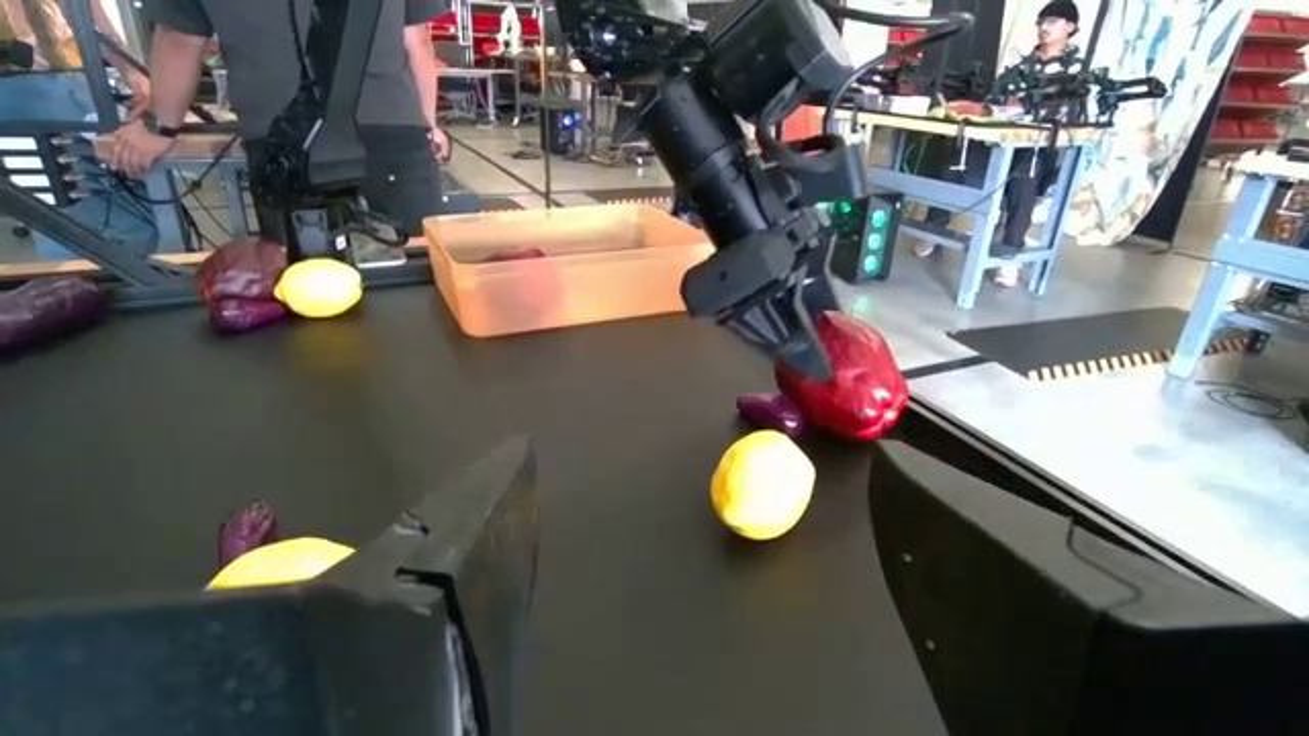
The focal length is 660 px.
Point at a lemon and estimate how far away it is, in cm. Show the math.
Position in the image: (761, 487)
Edges: (724, 523), (798, 450)
Size in pixels = sqrt((798 - 724)**2 + (523 - 450)**2) = 104 px
Physical size ~ 5.6 cm
Distance from the camera = focal length * physical size / size in pixels = 660 * 5.6 / 104 = 35.5 cm
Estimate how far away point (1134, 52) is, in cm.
370.5
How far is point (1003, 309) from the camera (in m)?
3.341
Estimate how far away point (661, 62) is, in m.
0.410
